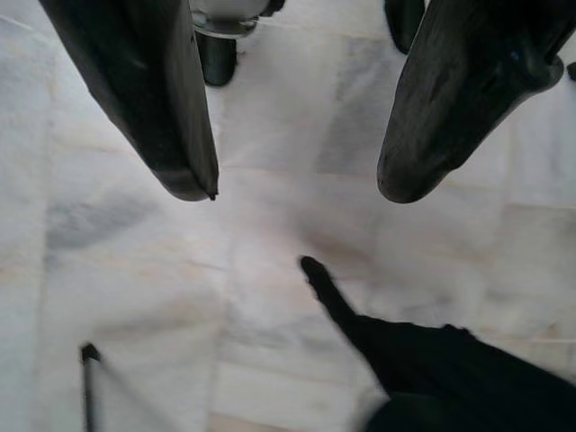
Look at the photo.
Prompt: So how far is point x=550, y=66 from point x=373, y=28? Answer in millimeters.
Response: Estimated: 623 millimetres.

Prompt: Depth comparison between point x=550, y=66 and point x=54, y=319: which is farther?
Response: Point x=54, y=319, by depth.

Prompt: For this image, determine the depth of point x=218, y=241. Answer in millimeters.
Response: I'd say 640 millimetres.

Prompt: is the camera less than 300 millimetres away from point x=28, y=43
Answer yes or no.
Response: no

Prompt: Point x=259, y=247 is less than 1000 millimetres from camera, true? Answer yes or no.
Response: yes

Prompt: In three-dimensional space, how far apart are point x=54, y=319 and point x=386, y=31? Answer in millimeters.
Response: Just about 758 millimetres.

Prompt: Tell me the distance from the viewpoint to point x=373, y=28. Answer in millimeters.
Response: Approximately 604 millimetres.

